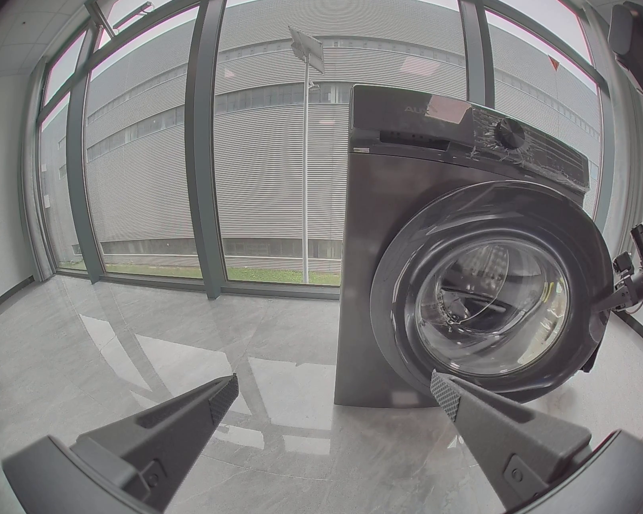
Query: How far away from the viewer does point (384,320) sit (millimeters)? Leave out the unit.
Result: 396
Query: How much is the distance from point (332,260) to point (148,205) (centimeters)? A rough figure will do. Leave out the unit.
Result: 131
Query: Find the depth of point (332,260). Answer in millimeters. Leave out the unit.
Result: 1211
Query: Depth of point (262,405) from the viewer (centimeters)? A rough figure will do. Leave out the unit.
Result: 58
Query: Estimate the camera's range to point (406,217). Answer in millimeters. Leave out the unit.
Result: 352
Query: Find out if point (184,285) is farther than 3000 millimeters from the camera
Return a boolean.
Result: False
